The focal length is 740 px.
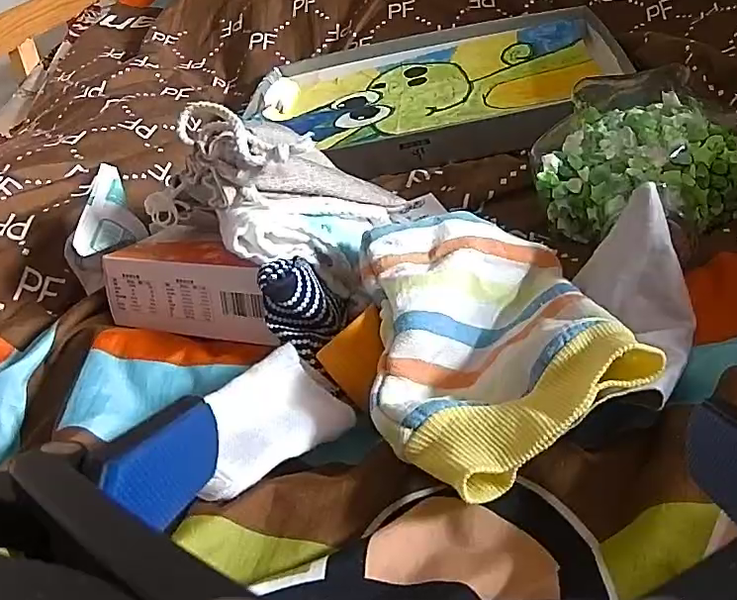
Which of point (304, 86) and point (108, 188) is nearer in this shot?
point (108, 188)

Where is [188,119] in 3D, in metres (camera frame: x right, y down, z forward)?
(-0.104, -0.100, 0.400)

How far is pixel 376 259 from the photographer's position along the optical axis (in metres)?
0.36

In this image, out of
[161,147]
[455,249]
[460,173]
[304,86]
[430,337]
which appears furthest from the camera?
[304,86]

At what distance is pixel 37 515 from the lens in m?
0.08

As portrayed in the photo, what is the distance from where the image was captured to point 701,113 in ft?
1.35

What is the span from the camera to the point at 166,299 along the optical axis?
42.0 cm

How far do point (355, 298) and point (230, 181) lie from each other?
0.09m

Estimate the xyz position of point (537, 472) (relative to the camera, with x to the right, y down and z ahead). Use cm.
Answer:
(6.5, 6.9, 28.0)

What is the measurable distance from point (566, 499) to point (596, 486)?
12 millimetres

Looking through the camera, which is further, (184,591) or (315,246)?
(315,246)

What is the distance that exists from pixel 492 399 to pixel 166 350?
0.19 m

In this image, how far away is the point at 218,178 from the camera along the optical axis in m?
0.39

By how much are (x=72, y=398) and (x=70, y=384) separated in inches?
0.79

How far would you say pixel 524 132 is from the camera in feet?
1.76

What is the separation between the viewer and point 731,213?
1.325 ft

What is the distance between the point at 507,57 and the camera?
71.3 cm

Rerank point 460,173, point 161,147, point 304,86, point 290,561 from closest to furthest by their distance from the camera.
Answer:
point 290,561
point 460,173
point 161,147
point 304,86

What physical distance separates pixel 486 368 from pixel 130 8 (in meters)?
0.98

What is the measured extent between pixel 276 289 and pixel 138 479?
0.26 meters

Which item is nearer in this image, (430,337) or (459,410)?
(459,410)

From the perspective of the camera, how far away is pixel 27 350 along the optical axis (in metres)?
0.43

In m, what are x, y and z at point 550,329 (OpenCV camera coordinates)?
(0.078, 0.013, 0.311)
